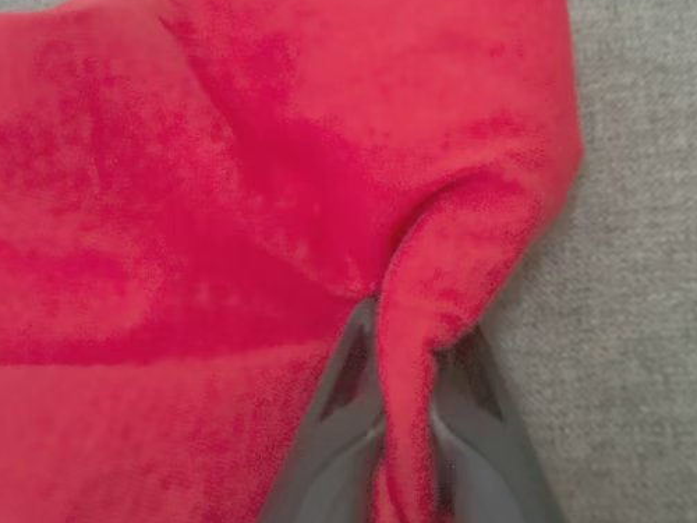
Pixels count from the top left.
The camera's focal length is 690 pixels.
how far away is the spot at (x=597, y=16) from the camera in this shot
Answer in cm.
Close to 12 cm.
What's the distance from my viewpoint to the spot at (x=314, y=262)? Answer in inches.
Somewhere near 4 in.
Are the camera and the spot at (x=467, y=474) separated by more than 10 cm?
no
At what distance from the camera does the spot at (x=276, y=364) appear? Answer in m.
0.11 m or so.
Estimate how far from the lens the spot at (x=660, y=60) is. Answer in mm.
It's roughly 111 mm from the lens.
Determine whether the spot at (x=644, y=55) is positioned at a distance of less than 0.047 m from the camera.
no
